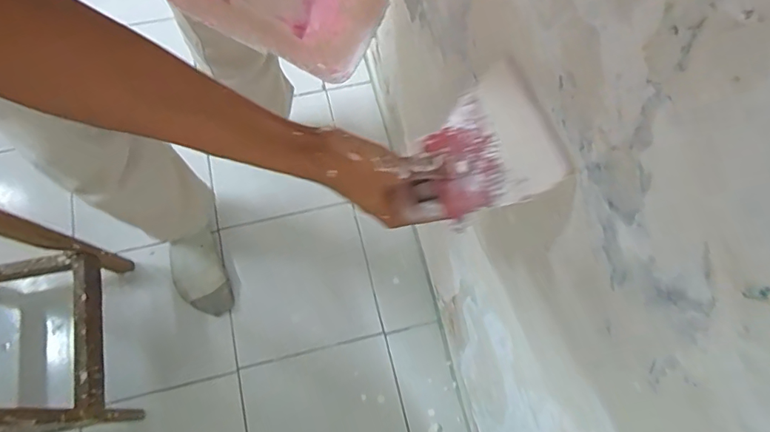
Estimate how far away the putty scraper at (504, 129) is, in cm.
40.1
